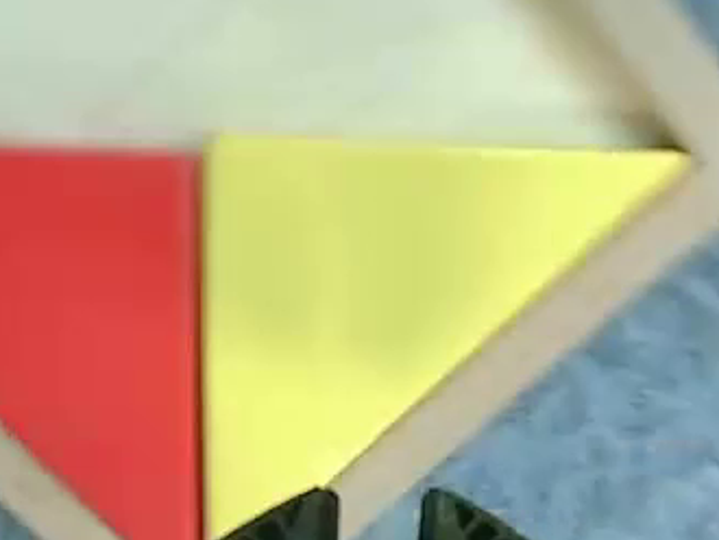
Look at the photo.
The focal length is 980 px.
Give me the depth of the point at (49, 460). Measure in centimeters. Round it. ~15 centimeters.
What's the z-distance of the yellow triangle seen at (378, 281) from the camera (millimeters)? ~144 millimeters.
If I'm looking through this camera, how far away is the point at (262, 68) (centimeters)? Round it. ~15 centimeters.
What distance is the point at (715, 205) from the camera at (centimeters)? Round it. ~14 centimeters.
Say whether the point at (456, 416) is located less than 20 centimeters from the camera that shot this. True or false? True.
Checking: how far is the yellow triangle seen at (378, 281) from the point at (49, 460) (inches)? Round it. ~2 inches.
